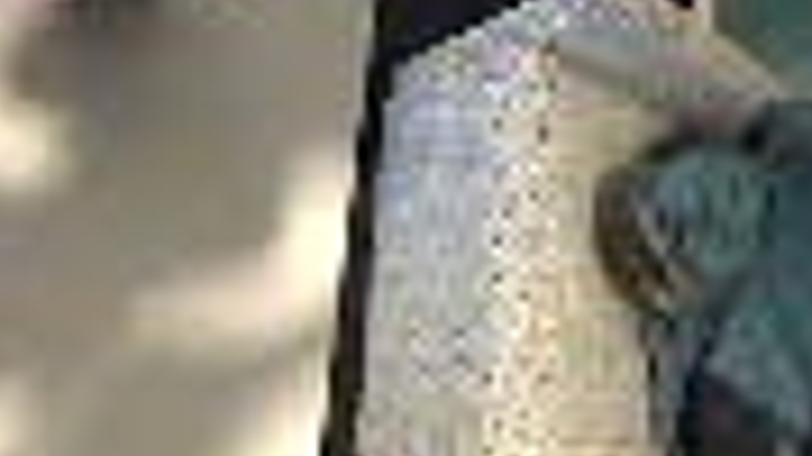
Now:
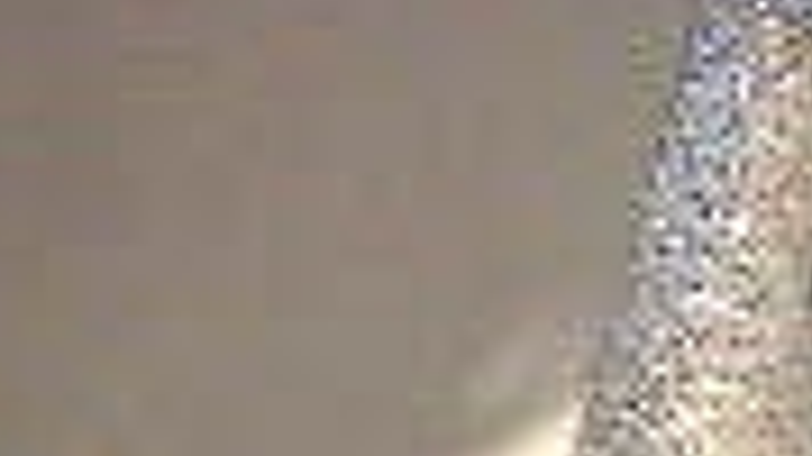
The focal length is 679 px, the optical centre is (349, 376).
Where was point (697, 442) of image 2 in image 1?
[520, 399]
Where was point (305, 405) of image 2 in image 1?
[173, 373]
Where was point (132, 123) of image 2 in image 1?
[68, 249]
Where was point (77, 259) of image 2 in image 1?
[53, 318]
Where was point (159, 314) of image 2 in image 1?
[95, 338]
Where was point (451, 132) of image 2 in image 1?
[224, 225]
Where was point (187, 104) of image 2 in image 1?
[92, 237]
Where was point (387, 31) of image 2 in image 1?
[183, 181]
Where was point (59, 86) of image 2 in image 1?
[32, 237]
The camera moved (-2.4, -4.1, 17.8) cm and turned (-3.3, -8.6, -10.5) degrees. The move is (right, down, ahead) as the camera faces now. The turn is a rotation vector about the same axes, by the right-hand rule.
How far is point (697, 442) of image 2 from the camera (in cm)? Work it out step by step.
Same point in image 1: (520, 399)
Lens distortion: too large to triangulate
Depth ≈ 69.4 cm
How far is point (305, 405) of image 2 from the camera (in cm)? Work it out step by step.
Same point in image 1: (173, 373)
Lens distortion: small
Without the rotation = (173, 373) rotated by (3.3, 8.6, 10.5) degrees = (284, 312)
Shift in y = 312 - 405 = -93 px
Pixels from centre = 312 - 376 = -64 px
Depth = (focal length · move down - pixels from centre · move ahead) / shift = (679 · (-4.1) - (-64) · 17.8) / (-93) = (-2783.9 - (-1139.2)) / (-93) = -1644.7 / (-93) = 17.7 cm
